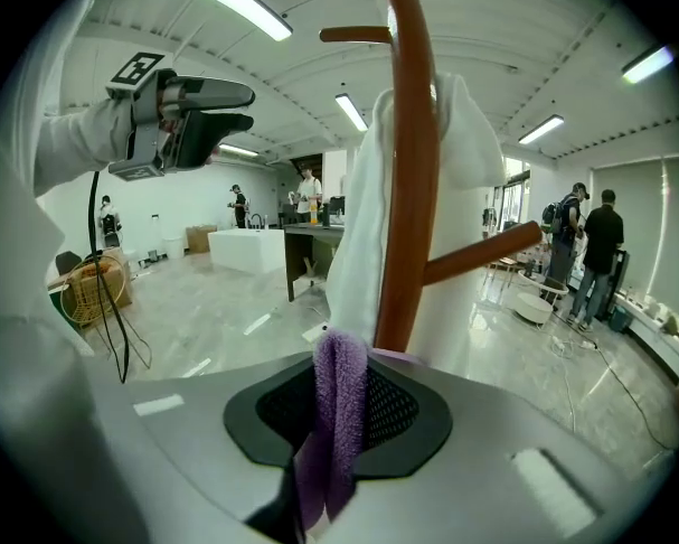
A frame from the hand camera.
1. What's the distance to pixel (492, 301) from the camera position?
Around 5.3 ft
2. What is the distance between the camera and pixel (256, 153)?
Around 11.9 ft
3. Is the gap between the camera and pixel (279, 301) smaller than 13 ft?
Yes
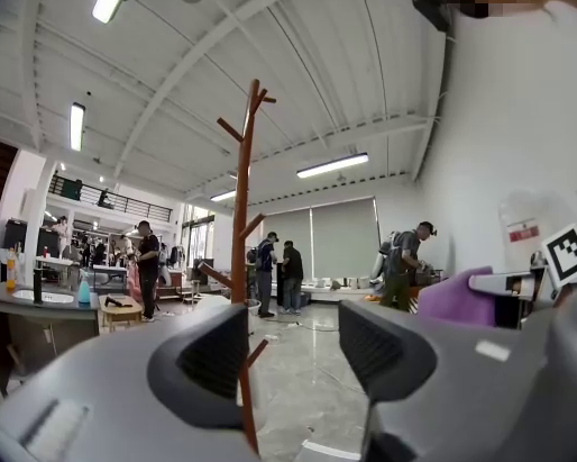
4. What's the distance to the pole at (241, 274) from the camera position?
Around 1.2 ft
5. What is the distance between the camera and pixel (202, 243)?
Around 15.5 ft
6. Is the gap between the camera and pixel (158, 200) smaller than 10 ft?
No
